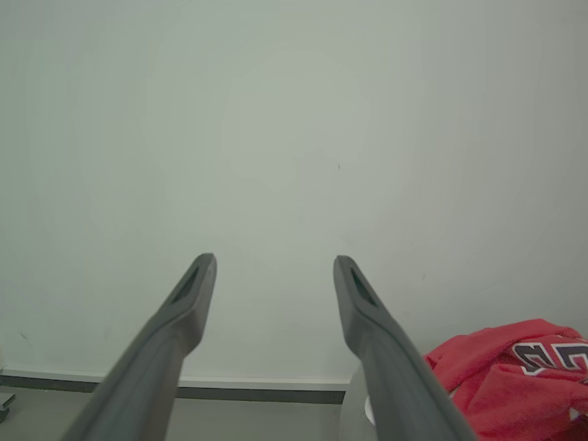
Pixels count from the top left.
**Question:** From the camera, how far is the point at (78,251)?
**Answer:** About 27.3 inches

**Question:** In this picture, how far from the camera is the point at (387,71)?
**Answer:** About 22.5 inches

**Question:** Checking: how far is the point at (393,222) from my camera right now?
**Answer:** About 24.9 inches

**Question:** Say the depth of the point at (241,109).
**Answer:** About 23.7 inches

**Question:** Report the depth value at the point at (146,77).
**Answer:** About 23.6 inches

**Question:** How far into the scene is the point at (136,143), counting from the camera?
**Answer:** About 24.8 inches

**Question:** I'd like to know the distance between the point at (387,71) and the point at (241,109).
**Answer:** About 11.0 inches

